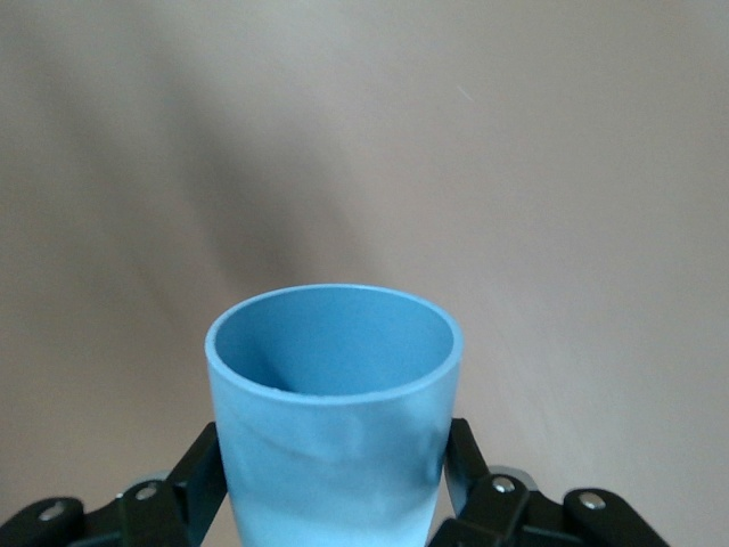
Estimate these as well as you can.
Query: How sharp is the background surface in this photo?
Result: Soft and somewhat blurry
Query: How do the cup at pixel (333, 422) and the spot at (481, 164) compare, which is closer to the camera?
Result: cup at pixel (333, 422)
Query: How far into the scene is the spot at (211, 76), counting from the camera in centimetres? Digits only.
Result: 34.4
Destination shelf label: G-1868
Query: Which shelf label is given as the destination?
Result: The destination shelf label is G-1868.
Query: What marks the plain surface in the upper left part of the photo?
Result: Soft, dark shadows fall across the surface there.
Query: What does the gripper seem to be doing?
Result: Holding a cup
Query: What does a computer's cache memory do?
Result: It keeps frequently used data close to the processor so it can be reached faster.
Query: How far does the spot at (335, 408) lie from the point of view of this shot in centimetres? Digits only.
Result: 10.7
